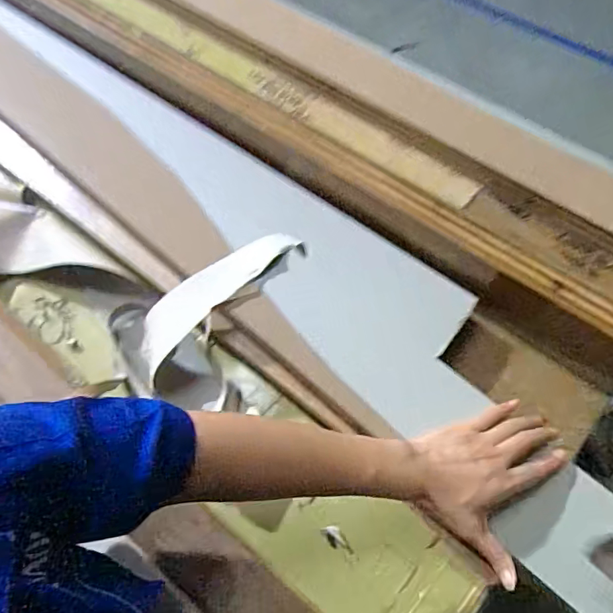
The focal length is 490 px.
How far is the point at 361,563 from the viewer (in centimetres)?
53.6

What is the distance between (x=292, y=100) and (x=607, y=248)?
541 millimetres

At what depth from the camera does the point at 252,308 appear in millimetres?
571

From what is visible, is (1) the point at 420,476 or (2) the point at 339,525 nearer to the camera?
(1) the point at 420,476

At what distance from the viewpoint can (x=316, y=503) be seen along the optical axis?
0.561 m

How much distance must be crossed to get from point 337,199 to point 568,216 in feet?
1.068

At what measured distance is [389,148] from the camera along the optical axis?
2.621ft

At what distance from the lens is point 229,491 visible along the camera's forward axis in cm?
39.6

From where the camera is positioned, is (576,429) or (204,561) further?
(576,429)

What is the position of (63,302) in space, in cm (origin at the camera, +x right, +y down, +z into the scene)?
(-33.0, -0.6, 67.0)

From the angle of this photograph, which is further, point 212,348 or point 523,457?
point 212,348

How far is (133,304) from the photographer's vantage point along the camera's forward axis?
652 mm

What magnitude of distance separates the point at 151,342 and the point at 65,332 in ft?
0.401

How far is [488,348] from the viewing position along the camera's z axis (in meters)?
0.646

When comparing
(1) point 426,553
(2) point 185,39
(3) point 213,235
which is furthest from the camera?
(2) point 185,39

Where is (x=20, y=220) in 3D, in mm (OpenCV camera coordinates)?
(-410, -124, 708)

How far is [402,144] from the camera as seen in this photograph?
79.1 centimetres

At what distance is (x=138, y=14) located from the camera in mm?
961

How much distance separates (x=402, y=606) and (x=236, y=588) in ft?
0.637

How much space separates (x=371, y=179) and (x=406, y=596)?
1.565 ft

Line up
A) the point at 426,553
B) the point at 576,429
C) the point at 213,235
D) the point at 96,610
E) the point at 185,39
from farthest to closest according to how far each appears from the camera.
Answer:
the point at 185,39 > the point at 213,235 > the point at 576,429 > the point at 426,553 > the point at 96,610

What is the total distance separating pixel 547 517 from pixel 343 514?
20.9cm

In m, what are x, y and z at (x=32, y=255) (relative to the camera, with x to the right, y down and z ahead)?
(-0.362, -0.068, 0.653)
